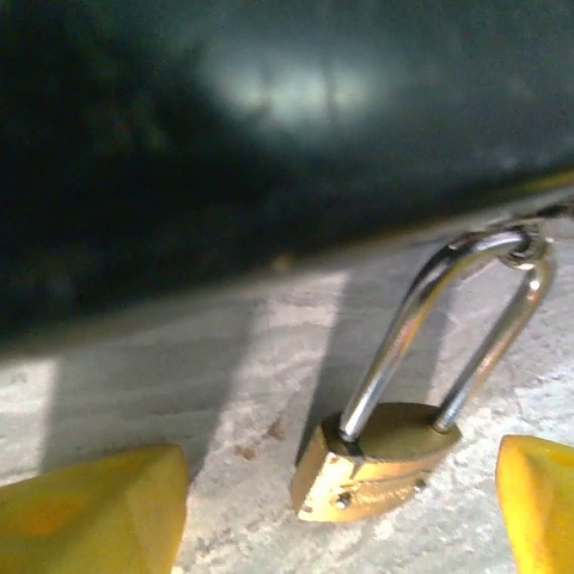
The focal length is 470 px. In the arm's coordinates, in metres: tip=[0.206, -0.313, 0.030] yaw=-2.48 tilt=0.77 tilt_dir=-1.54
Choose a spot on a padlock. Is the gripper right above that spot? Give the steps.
Padlock: pixel (372, 463)
Spot straight below the gripper: (332, 460)
Offset right in the image ~ 0.002 m
Offset up in the image ~ 0.002 m
Image right, in the arm's axes = (cos(yaw), sin(yaw)) = (cos(-2.48), sin(-2.48)) = (-0.789, -0.614)
Image up, in the arm's axes = (-sin(yaw), cos(yaw)) = (0.614, -0.789)
Move = offset right * image right + offset up * image up = 0.002 * (-0.789, -0.614) + 0.002 * (0.614, -0.789) = (0.000, -0.003) m
Goal = tip + move = (0.206, -0.313) + (0.000, -0.003) = (0.206, -0.316) m
Distance to move = sqrt(0.000**2 + (-0.003)**2) = 0.003 m
Lined up (within 0.02 m)? 0.003 < 0.02, so yes
